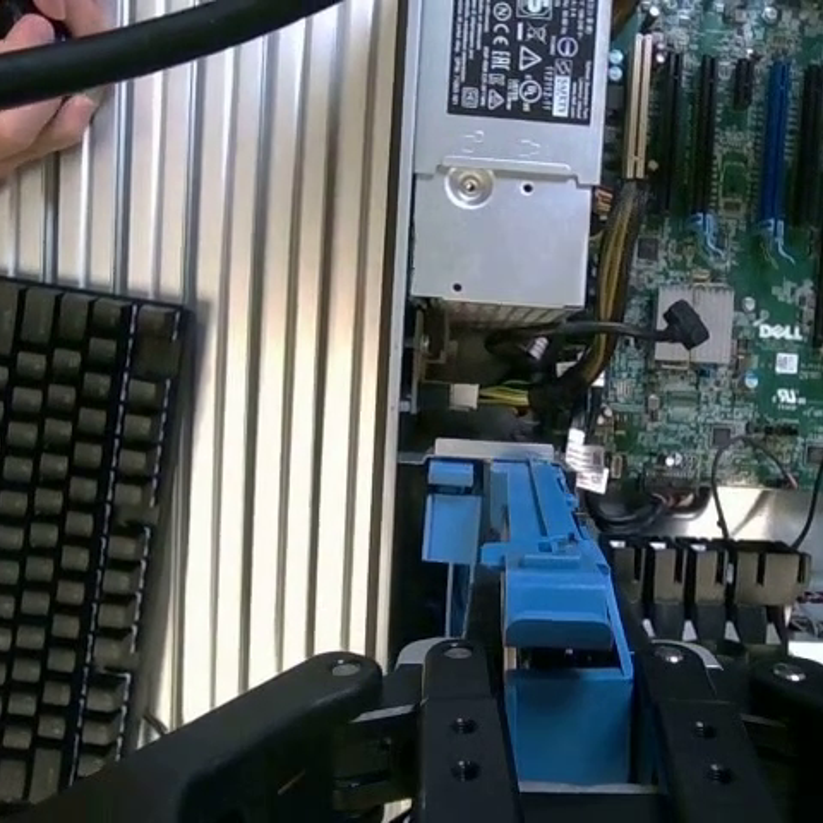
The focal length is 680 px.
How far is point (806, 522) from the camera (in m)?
0.39
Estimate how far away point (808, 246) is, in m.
0.39
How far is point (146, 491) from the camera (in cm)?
37.3
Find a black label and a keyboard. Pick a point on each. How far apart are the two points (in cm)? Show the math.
Black label: at (522, 52), depth ≈ 23.3 cm
Keyboard: at (64, 376), depth ≈ 36.4 cm
Offset in the image plane ≈ 26.6 cm
Depth offset = 36.4 − 23.3 = 13.1 cm
Distance = √(offset in the image plane² + depth offset²) = √(26.6² + 13.1²) = 29.7 cm
